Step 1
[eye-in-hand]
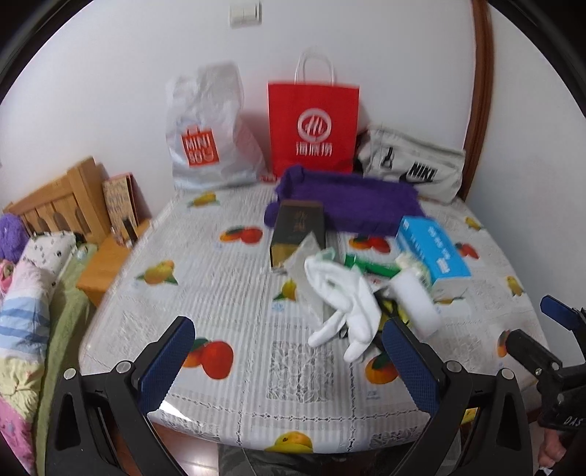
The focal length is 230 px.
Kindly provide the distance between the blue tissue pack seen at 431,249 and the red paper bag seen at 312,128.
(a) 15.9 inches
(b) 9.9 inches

a

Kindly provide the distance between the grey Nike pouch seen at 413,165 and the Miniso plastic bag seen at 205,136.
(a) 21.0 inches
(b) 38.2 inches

a

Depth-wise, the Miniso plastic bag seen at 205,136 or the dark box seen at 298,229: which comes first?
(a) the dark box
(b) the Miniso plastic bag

a

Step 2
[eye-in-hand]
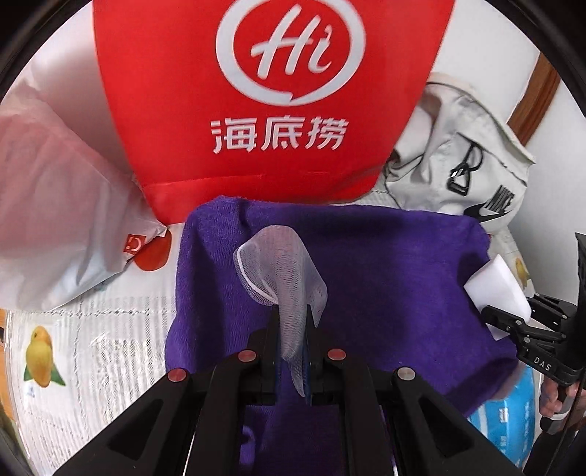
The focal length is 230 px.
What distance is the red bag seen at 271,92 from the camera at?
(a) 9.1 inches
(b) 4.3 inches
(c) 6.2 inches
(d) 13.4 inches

b

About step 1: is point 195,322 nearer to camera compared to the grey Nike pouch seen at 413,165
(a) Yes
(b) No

a

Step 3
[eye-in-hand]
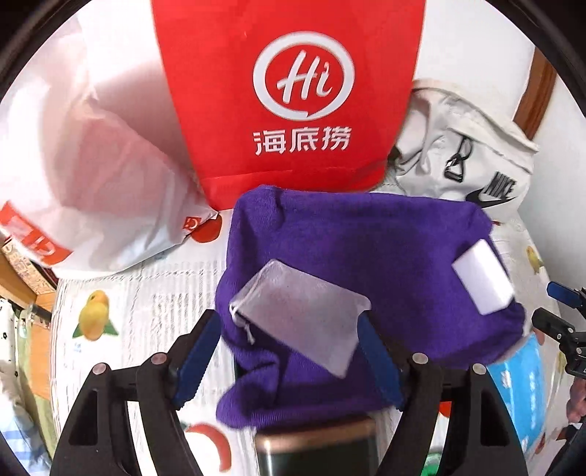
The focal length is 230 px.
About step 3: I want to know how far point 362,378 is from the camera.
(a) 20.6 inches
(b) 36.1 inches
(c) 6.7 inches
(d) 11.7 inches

c

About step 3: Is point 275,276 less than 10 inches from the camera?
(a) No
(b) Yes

b

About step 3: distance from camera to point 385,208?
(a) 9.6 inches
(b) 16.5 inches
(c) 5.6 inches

a

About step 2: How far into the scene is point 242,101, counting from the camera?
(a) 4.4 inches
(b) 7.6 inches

a

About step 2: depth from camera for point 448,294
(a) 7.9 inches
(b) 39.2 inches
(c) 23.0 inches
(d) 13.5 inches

a

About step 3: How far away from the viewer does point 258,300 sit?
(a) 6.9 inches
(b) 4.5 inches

a

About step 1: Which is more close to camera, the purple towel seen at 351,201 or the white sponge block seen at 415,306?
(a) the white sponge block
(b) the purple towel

a

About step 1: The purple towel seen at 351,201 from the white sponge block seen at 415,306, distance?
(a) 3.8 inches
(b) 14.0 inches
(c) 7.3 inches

b

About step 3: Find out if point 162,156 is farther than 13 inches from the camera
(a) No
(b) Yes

a

